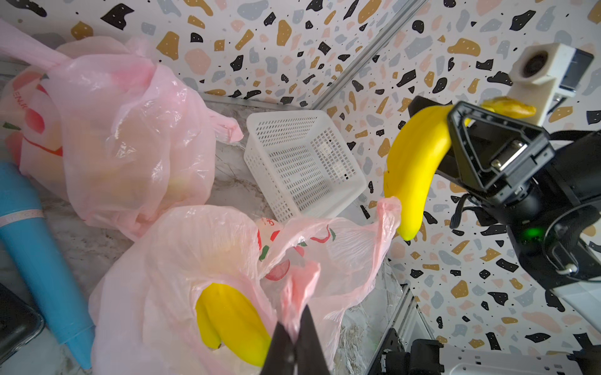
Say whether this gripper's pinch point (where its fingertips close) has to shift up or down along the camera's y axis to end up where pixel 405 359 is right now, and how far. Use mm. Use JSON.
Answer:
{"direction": "down", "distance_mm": 309}

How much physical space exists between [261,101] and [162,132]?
473mm

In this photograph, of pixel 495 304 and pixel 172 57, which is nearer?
pixel 172 57

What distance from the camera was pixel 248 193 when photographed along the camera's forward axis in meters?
0.477

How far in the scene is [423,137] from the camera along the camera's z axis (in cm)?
19.3

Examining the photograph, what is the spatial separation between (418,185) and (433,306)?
0.748 m

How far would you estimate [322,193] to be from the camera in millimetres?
643

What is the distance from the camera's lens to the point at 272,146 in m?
0.565

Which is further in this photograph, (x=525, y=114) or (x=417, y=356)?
(x=417, y=356)

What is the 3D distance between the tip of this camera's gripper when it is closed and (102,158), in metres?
0.233

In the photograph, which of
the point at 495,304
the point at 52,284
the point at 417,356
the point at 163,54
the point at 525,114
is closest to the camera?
the point at 525,114

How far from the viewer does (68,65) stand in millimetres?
190

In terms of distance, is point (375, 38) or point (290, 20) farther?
point (375, 38)

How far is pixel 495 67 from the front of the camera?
544mm

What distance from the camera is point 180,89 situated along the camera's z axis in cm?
25.8

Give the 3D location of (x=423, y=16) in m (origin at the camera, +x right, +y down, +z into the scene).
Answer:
(0.369, -0.487, 0.610)

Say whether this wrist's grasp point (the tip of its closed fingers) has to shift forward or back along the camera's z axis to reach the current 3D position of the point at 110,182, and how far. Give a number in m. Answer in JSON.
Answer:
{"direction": "forward", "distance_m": 0.119}

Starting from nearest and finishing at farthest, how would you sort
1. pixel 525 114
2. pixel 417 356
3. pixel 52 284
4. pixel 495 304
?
pixel 525 114, pixel 52 284, pixel 417 356, pixel 495 304

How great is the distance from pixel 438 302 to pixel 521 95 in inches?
28.64

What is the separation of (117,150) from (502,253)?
0.885m

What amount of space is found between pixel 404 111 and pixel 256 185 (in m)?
0.538

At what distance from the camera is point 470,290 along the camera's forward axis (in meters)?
0.662

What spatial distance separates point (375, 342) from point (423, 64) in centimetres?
75.4

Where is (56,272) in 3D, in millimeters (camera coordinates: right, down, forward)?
(-267, 80, 232)

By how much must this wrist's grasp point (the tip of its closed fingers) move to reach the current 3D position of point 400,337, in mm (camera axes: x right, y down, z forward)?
(308, 346, 530)

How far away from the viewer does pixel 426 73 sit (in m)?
0.633

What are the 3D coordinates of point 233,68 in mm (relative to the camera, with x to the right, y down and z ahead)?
(-155, -289, 513)
